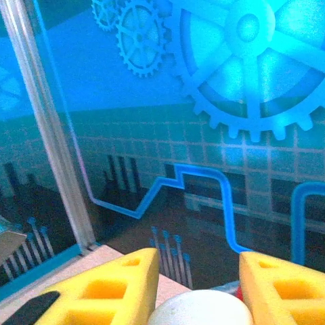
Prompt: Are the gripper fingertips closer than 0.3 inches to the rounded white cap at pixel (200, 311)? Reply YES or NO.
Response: NO.

